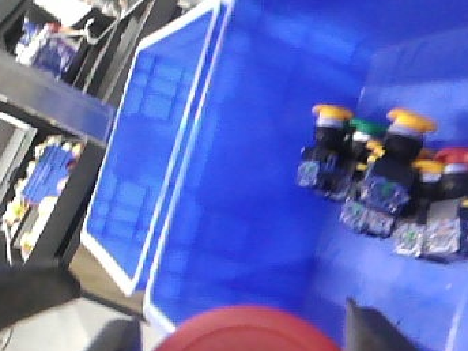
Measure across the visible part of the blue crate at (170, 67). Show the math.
Actual span ≈ 32.7 cm
Edge pixels: (109, 273), (186, 15)
Span in pixels = √((186 - 109)² + (273 - 15)²) = 269 px
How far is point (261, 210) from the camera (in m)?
0.655
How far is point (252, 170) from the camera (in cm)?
64.9
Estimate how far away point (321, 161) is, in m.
0.606
